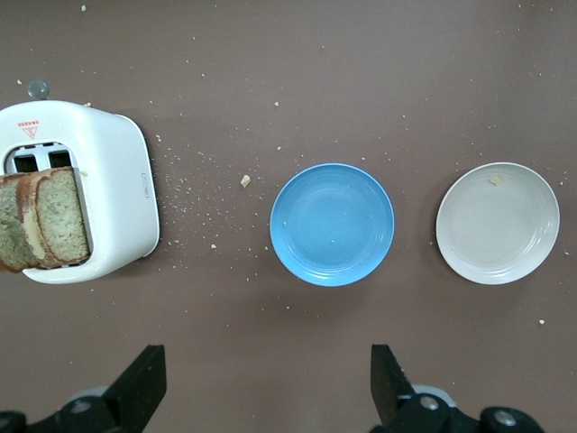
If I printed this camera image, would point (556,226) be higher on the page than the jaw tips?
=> yes
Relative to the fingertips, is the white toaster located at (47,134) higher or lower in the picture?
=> higher
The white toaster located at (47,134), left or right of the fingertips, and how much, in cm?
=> left: 27.6
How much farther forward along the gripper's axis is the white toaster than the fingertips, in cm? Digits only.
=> 25.4
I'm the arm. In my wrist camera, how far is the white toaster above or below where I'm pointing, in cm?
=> up: 14.1
